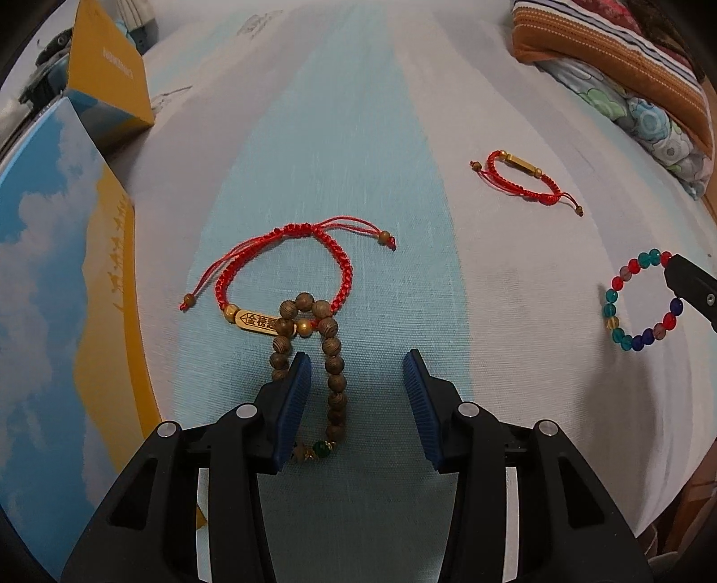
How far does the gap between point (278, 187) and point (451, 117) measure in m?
0.186

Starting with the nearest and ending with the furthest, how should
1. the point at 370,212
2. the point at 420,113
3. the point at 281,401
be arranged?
the point at 281,401, the point at 370,212, the point at 420,113

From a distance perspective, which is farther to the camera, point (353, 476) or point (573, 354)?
point (573, 354)

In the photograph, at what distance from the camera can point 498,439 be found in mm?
62

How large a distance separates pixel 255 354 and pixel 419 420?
0.077 m

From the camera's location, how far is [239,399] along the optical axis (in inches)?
4.38

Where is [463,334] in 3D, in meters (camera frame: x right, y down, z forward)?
(0.052, 0.019, 0.126)

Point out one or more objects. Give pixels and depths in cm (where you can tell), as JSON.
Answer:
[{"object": "brown wooden bead bracelet", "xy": [334, 372]}, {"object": "sheet", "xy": [637, 310]}, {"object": "gold tube", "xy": [256, 321], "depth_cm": 12.1}]

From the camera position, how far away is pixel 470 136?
0.658ft

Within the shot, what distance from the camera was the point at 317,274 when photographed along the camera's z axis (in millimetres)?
135

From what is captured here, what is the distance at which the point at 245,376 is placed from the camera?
115 millimetres

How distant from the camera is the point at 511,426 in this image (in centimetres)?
7.2

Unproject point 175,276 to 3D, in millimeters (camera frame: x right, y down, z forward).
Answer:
(-103, -11, 134)

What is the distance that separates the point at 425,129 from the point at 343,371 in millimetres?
203

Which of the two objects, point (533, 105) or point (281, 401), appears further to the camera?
point (533, 105)

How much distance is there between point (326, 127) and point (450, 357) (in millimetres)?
195

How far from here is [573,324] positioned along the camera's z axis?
0.129m

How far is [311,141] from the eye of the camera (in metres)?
0.185
